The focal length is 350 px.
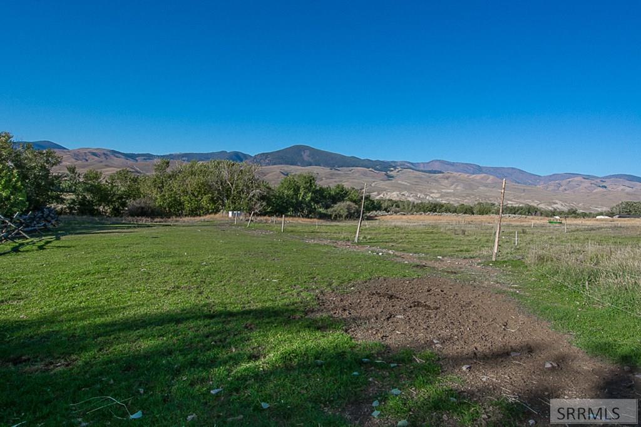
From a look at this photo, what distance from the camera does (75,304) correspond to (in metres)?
9.38

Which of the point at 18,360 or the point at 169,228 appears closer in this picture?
the point at 18,360

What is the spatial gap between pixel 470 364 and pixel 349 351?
2.16 meters

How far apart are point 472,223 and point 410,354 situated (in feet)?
203

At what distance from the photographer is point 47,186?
5353 cm

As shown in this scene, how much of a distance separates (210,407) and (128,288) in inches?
303

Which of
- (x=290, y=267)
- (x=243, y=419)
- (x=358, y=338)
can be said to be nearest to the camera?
(x=243, y=419)

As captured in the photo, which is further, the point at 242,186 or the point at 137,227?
the point at 242,186

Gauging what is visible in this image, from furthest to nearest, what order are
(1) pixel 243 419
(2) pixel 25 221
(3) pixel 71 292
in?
(2) pixel 25 221 > (3) pixel 71 292 > (1) pixel 243 419

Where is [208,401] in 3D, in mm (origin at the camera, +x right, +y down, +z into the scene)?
(-1581, 2638, 4941)

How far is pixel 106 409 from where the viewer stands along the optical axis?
4742mm

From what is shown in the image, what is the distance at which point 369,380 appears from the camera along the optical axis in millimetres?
5594

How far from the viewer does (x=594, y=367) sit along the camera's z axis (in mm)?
6402

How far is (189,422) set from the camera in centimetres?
446

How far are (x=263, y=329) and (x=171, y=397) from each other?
111 inches

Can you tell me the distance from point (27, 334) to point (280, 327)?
17.2 feet

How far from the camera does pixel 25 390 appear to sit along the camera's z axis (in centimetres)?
518

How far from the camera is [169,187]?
74125mm

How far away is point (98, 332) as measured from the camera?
7445 millimetres

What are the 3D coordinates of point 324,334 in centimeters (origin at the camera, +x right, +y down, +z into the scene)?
(9, 258, 751)

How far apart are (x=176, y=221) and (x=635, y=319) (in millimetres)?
60638

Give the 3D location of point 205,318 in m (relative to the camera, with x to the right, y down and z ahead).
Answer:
(-2.75, 2.50, 8.37)

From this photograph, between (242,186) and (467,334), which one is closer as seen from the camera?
(467,334)
